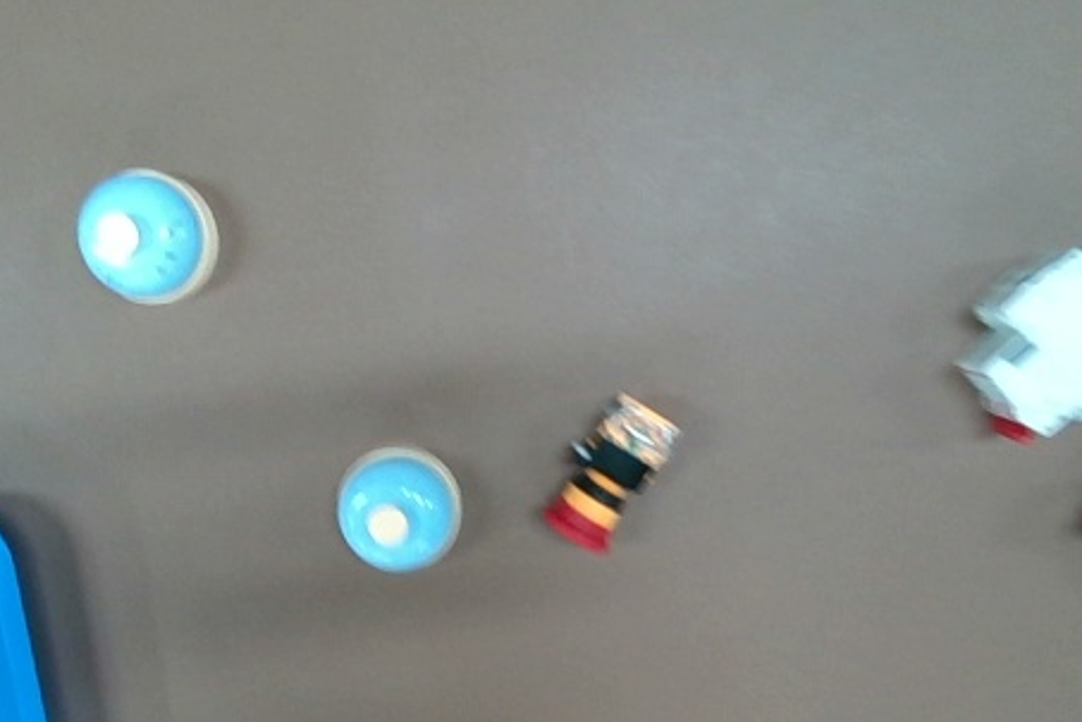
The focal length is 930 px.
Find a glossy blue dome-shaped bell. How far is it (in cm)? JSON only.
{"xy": [144, 225], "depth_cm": 43.0}
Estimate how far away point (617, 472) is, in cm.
45.6
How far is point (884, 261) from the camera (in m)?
0.450
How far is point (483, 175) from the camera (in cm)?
45.1
